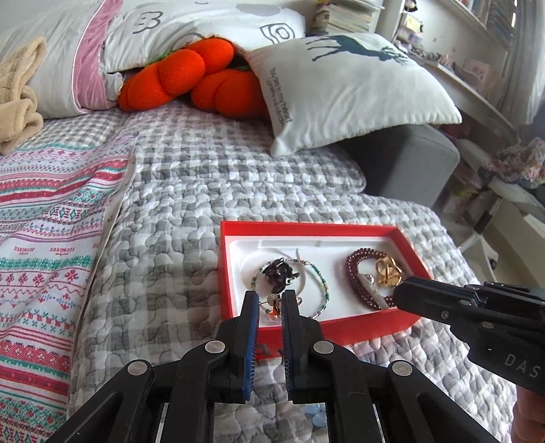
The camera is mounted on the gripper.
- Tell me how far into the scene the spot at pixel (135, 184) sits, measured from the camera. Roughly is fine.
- 31 centimetres
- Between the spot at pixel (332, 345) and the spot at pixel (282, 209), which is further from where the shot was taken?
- the spot at pixel (282, 209)
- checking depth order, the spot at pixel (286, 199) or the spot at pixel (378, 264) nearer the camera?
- the spot at pixel (378, 264)
